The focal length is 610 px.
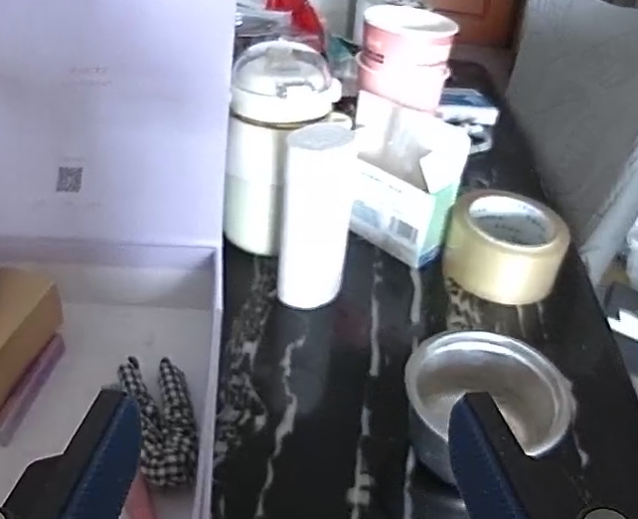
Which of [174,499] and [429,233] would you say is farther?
[429,233]

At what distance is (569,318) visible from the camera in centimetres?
47.6

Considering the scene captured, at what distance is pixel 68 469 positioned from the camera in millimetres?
90

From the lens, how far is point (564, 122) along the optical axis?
2.397ft

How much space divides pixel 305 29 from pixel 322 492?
61.9 centimetres

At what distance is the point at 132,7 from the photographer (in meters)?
0.45

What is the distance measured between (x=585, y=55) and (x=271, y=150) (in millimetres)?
515

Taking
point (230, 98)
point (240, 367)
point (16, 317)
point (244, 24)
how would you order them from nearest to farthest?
point (16, 317) → point (240, 367) → point (230, 98) → point (244, 24)

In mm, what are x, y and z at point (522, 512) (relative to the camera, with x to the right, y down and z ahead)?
(31, 39, 85)

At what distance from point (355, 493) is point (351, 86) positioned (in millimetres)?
365

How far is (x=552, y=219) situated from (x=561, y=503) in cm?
45.9

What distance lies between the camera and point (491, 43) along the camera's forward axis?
3.77m

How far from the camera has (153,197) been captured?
16.26 inches

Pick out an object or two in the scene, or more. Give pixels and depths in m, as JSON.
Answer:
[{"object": "steel bowl", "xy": [461, 369], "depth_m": 0.379}]

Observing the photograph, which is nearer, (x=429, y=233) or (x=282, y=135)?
(x=282, y=135)

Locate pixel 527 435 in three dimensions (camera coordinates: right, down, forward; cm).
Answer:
(12.9, 10.9, 35.4)

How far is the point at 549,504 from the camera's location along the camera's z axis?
3.37 inches

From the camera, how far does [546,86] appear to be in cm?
79.3
